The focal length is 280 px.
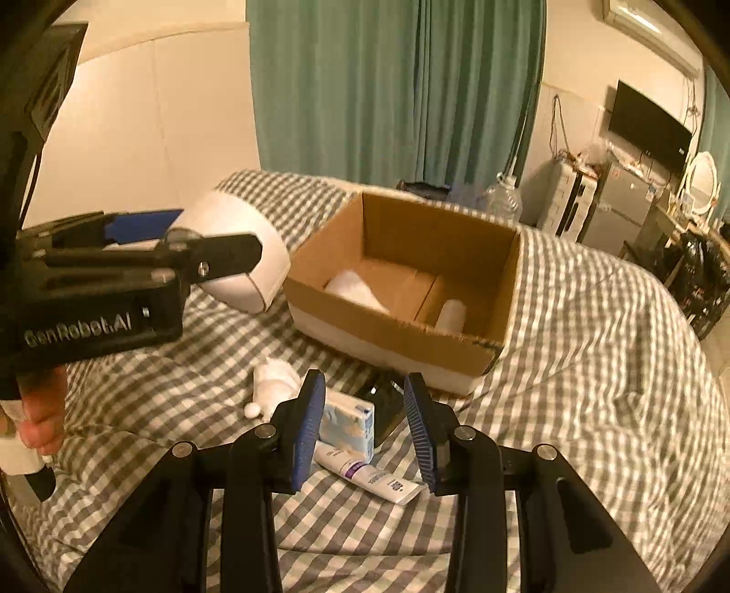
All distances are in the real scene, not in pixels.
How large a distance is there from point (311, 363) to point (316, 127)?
1161 mm

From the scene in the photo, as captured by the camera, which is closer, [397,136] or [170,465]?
[170,465]

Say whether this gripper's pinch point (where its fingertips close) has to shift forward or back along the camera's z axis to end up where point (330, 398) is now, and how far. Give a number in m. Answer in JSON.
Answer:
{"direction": "forward", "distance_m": 0.094}

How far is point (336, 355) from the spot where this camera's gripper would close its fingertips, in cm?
20.1

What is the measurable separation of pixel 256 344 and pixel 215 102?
74.2 centimetres

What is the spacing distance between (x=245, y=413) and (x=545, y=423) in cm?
28.1

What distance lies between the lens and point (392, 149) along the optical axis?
1.764 m

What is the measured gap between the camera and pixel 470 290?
0.386m

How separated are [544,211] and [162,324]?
2084mm

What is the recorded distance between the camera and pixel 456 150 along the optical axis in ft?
6.366

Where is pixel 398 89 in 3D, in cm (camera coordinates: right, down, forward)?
(24.4, -152.9, 154.3)

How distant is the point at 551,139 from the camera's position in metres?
1.432

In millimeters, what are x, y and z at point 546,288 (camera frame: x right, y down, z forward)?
(273, -27, 357)

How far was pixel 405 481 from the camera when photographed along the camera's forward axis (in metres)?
0.193

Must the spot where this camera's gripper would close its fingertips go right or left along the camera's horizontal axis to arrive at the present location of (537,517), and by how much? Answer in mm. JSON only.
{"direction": "right", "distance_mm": 41}

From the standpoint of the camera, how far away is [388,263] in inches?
16.88

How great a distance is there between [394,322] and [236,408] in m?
0.178

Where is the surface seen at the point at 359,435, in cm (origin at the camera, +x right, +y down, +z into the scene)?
(-0.4, 10.6, 21.6)

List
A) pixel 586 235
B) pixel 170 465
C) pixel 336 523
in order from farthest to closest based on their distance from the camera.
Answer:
1. pixel 586 235
2. pixel 336 523
3. pixel 170 465

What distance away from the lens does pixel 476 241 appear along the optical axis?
342mm

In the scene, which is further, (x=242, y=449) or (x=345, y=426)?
(x=345, y=426)

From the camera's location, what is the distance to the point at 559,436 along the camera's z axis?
0.195 meters

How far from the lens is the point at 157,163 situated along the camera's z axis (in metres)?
0.500

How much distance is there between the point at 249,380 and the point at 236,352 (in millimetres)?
34

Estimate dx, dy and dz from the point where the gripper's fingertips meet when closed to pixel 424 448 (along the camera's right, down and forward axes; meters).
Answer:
(0.017, 0.006, -0.054)

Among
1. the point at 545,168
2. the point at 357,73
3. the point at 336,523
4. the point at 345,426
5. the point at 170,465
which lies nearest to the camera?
the point at 170,465

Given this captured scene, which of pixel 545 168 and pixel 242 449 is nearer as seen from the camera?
pixel 242 449
